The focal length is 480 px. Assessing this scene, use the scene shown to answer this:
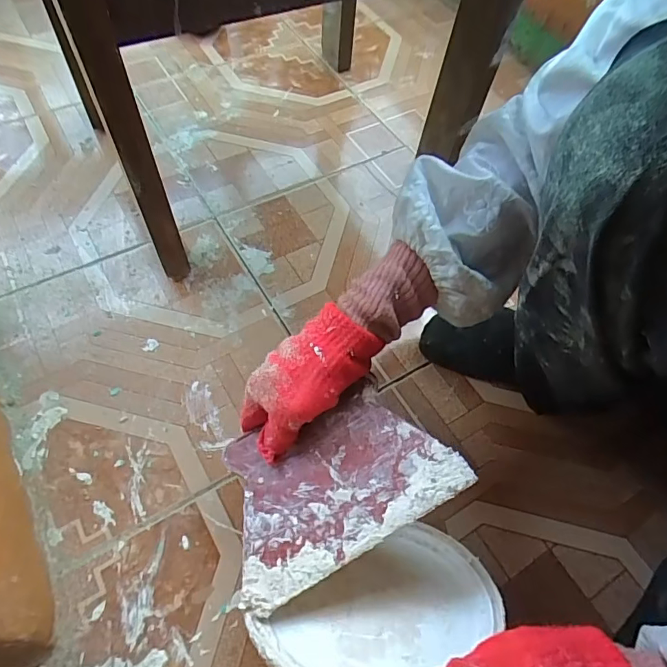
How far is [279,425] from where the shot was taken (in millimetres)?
352

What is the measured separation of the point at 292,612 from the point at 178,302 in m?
0.342

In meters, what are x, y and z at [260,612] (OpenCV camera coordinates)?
(-0.047, 0.180, 0.311)

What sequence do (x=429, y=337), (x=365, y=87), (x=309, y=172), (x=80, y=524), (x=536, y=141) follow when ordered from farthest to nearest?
(x=365, y=87) → (x=309, y=172) → (x=429, y=337) → (x=80, y=524) → (x=536, y=141)

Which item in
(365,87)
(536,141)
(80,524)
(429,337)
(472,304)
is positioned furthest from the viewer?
(365,87)

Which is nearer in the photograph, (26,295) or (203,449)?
(203,449)

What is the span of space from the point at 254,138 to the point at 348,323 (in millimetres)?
457

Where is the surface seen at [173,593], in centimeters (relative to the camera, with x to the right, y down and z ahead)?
(-13.2, 21.5, 39.7)

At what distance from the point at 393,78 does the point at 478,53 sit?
30.3 cm

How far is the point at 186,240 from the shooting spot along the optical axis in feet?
1.924

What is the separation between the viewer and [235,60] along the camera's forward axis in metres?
0.790

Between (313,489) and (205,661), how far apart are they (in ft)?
0.544

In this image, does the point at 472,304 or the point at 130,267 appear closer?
the point at 472,304

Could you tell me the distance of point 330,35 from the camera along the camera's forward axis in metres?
0.746

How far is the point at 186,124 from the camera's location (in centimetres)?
70.0

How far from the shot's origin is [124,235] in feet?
1.913

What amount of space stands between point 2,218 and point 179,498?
0.420 metres

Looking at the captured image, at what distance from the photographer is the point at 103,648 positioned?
373 millimetres

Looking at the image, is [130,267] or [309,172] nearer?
[130,267]

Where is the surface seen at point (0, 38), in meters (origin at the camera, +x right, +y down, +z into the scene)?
(-0.538, -0.477, 0.778)

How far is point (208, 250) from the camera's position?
578 mm

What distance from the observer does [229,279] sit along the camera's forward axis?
1.838ft

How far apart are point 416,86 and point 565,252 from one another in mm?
675
